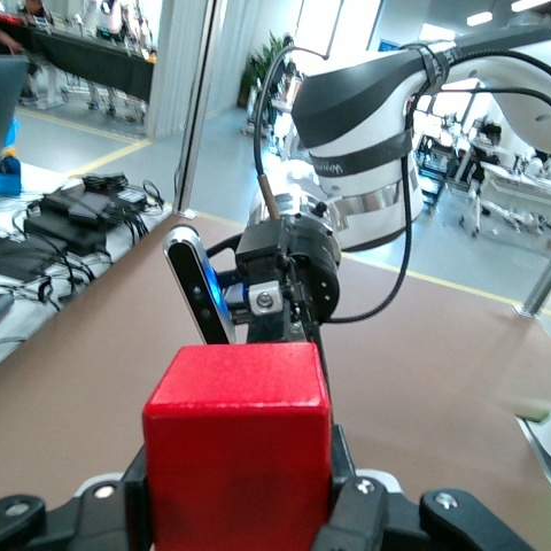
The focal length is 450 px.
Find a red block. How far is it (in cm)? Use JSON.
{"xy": [238, 413], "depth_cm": 11.9}
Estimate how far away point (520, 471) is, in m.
0.788
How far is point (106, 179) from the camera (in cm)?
136.9
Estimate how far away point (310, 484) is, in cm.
12.1
